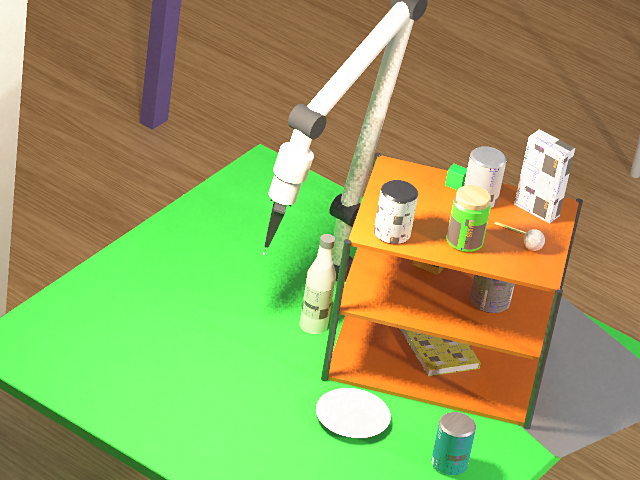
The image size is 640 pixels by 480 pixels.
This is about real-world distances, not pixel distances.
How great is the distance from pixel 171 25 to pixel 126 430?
198.7cm

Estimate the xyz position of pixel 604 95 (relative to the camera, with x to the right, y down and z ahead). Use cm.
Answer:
(83.1, -42.2, 731.1)

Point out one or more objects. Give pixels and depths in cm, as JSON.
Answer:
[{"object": "can", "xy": [453, 443], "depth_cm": 491.4}, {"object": "jar", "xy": [469, 218], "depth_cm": 491.0}]

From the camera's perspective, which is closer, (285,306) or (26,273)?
(285,306)

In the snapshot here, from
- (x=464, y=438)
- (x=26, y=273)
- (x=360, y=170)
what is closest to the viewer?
(x=464, y=438)

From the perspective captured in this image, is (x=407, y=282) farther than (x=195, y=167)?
No

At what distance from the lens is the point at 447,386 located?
16.972 ft

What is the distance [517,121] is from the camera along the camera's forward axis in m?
7.140

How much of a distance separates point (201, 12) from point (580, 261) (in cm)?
147.6

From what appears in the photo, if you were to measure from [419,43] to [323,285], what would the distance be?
2332 mm

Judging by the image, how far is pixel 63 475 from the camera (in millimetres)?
5715

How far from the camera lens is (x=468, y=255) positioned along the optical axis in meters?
4.958

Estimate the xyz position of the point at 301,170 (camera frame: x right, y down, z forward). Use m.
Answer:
(-0.037, -0.139, 4.999)

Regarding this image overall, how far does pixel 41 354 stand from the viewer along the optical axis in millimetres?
5104

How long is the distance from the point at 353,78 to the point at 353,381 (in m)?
0.627

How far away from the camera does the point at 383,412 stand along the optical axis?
16.654 feet

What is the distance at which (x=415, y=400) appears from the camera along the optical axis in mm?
5138

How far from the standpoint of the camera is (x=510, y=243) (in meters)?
5.009
